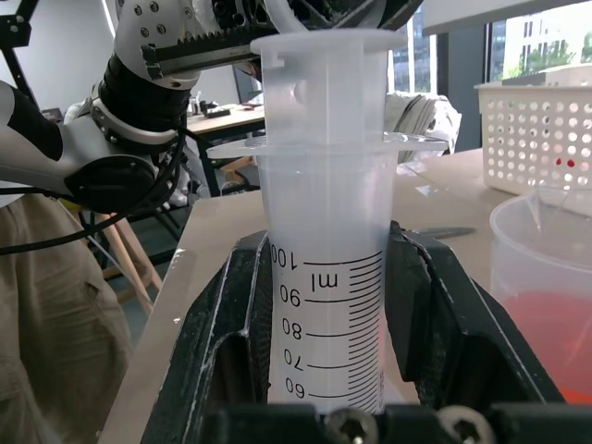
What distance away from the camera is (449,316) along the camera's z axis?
6.2 centimetres

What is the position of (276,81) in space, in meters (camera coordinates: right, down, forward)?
(-0.003, -0.031, 0.079)

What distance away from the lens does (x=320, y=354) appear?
0.09 metres

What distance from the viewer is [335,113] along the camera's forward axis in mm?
77

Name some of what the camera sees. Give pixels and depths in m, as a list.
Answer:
- translucent plastic syringe (324, 278): 0.086 m

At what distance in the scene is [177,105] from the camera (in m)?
0.26

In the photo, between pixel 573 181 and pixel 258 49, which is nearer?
pixel 258 49

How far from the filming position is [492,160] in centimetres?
46.6

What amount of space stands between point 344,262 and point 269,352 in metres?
0.03

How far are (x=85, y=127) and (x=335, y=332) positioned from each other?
0.25m

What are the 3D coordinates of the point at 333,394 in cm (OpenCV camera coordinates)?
(1.1, 4.5, 9.5)

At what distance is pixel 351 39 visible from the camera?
0.236ft

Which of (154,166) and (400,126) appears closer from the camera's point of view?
(154,166)

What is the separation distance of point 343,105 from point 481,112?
456 mm

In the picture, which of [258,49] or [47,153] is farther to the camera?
[47,153]

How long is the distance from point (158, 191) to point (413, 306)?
0.26m

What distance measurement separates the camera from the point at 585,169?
1.183ft

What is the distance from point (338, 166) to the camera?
0.256ft
